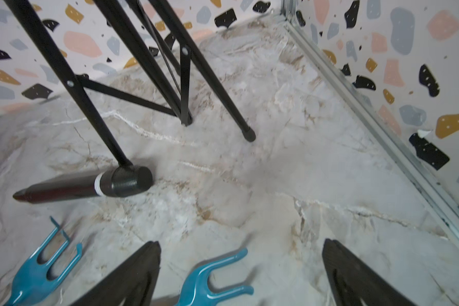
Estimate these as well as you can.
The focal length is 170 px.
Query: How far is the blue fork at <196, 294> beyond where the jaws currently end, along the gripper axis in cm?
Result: 5.1
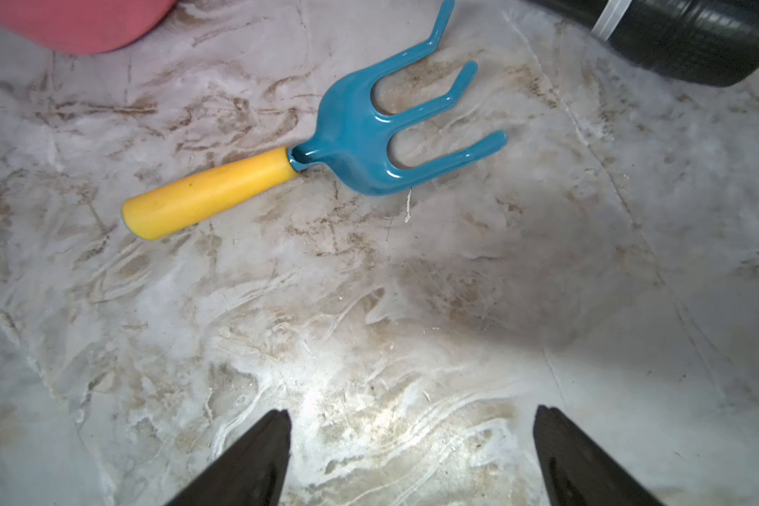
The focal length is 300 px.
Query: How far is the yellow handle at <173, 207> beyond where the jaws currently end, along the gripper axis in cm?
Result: 10.0
